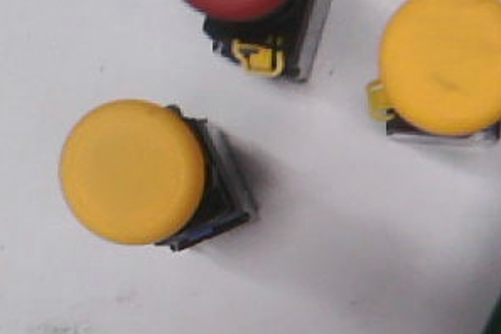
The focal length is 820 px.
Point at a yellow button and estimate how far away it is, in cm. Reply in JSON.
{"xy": [132, 164], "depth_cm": 21.6}
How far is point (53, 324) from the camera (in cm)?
29.8
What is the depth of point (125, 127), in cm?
21.6
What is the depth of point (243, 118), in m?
0.29
